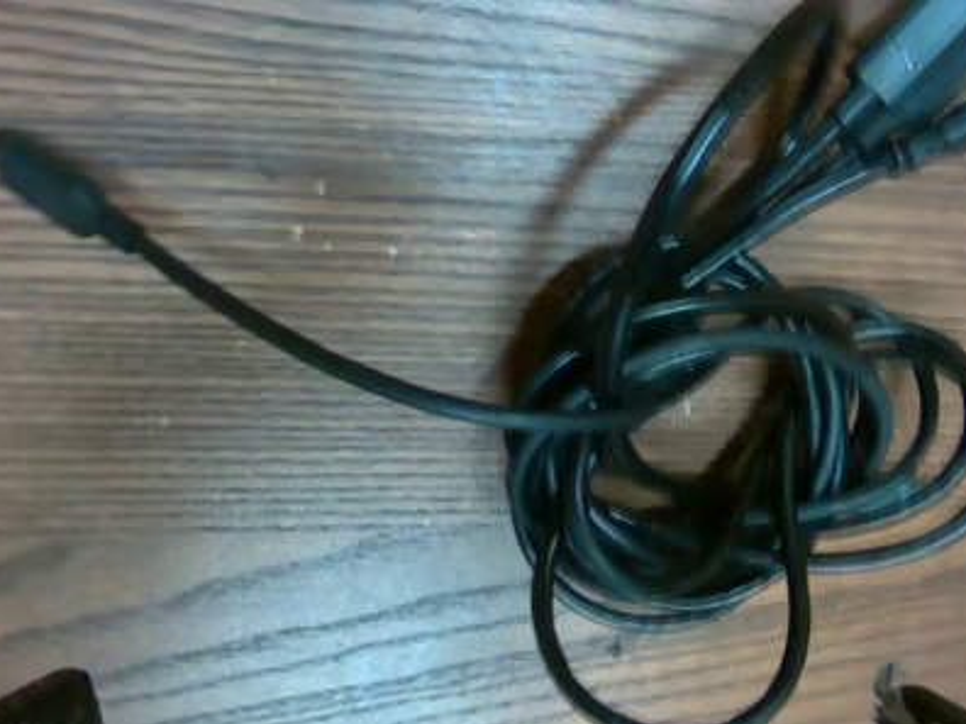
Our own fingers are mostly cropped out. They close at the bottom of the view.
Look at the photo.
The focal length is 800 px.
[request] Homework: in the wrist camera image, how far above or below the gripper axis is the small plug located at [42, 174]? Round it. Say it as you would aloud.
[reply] up by five centimetres
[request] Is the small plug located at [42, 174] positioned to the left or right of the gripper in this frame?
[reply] left
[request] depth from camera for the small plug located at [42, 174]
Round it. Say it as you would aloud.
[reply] fifteen centimetres
